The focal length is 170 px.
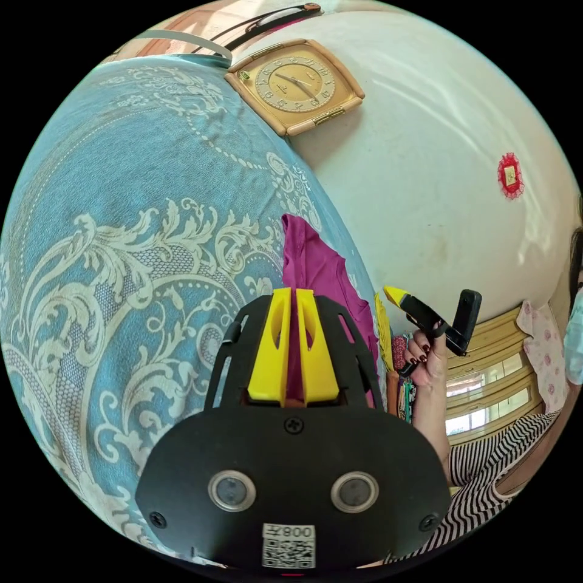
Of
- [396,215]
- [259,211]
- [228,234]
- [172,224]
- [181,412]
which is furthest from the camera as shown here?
[396,215]

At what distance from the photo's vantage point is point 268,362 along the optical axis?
2.90 inches

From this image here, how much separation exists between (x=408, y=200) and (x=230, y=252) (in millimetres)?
1097

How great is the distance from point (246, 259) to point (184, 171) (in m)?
0.17

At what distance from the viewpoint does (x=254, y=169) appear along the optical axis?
12.91 inches

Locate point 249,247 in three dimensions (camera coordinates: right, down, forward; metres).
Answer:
(-0.070, -0.079, 0.259)

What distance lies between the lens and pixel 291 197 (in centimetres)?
44.9

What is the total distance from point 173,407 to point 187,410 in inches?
0.61

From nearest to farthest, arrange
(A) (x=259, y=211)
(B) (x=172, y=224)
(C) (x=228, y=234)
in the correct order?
(B) (x=172, y=224) → (C) (x=228, y=234) → (A) (x=259, y=211)

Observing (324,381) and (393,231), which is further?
(393,231)

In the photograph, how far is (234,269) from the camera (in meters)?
0.22

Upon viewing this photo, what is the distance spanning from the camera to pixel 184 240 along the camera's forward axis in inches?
6.60

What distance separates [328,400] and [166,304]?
6.27 inches

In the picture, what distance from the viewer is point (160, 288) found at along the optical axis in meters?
0.14

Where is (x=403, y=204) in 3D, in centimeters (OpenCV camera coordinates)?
(66.8, -56.4, 81.8)

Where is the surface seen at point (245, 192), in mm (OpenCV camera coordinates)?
(-90, -199, 281)

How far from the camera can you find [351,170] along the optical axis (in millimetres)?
745

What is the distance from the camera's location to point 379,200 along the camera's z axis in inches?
33.12

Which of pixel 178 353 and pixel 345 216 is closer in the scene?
pixel 178 353

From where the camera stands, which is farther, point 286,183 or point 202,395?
point 286,183

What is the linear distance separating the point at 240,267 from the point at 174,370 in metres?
0.16

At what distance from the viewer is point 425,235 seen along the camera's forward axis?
0.93 metres

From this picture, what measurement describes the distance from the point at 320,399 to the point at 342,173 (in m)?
1.04
